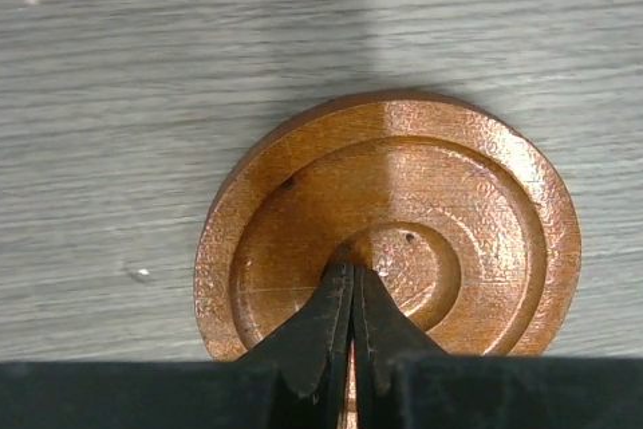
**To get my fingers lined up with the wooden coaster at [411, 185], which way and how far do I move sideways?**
right: 1.6 cm

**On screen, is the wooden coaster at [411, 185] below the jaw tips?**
no

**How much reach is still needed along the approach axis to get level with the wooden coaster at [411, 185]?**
1.0 cm

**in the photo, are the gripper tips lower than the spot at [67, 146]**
yes

